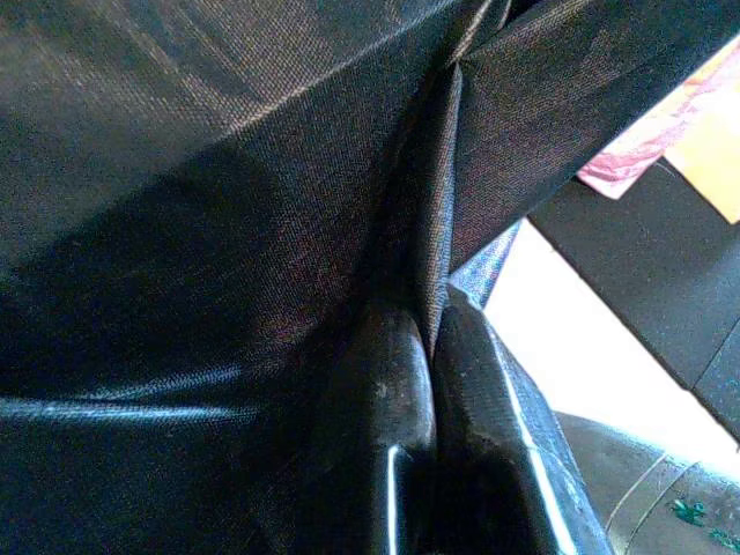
Prompt: Out of the surface at (445, 212) and the surface at (693, 217), which is closer in?
Response: the surface at (445, 212)

Prompt: The hanging cloth located at (445, 197) is how far from the camera? A rough figure will do.
Response: 8 cm

Prompt: The surface at (334, 374) is it farther from camera than the surface at (641, 172)?
Response: no

Prompt: I'm trying to figure out if the surface at (193, 280) or the surface at (547, 371) is closer to the camera. Which?
Response: the surface at (193, 280)

Prompt: How much distance lies between the surface at (641, 172) and the surface at (193, 280), point to point? A rough figure will do.
Response: 89 cm

Prompt: How far from the camera would you say the surface at (106, 212) is? A rough figure will do.
Response: 7 cm

Prompt: How far apart, point to point, are the surface at (445, 212) and the surface at (334, 374)? A rough figure will do.
Response: 3 cm

